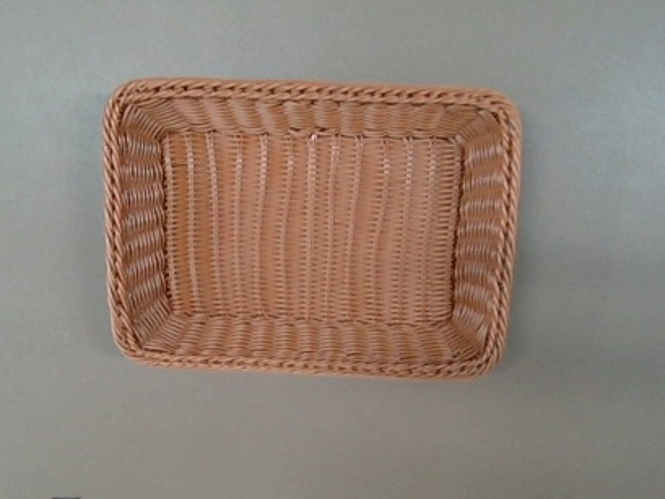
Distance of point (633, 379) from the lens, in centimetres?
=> 60.9 cm
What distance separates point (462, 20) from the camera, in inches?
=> 22.6 in
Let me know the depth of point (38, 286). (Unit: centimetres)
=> 59.8 cm
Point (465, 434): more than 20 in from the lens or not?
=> yep
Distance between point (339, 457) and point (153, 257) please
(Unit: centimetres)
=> 26.7 cm
